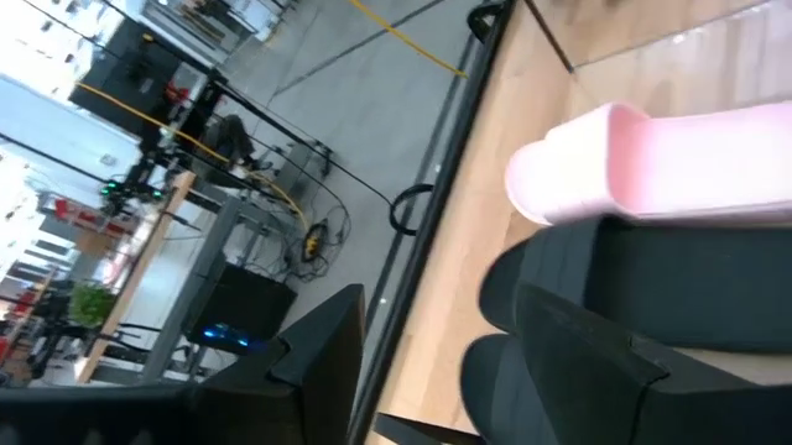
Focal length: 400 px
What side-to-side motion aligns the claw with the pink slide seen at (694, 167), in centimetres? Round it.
right 20
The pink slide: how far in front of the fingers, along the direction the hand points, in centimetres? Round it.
19
